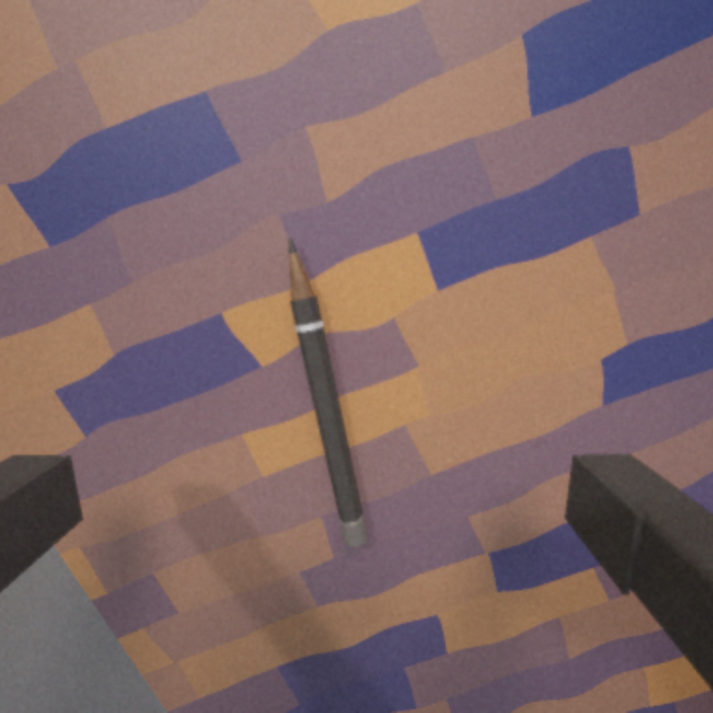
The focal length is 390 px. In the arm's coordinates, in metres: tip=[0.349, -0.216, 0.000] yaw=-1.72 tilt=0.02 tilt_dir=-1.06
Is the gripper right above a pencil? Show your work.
Pencil: pixel (325, 401)
Spot straight below the gripper: (333, 436)
Gap right in the image ~ -0.002 m
Gap up in the image ~ 0.010 m
Image right, in the arm's axes = (cos(yaw), sin(yaw)) = (cos(-1.72), sin(-1.72)) = (-0.149, -0.989)
Image up, in the arm's axes = (-sin(yaw), cos(yaw)) = (0.989, -0.149)
Move = gap right * image right + gap up * image up = -0.002 * (-0.149, -0.989) + 0.010 * (0.989, -0.149) = (0.010, 0.000) m
New position = tip + move = (0.349, -0.216) + (0.010, 0.000) = (0.359, -0.216) m
Length of the move = sqrt(0.010**2 + 0.000**2) = 0.010 m
Lined up (within 0.02 m)? 0.010 < 0.02, so yes
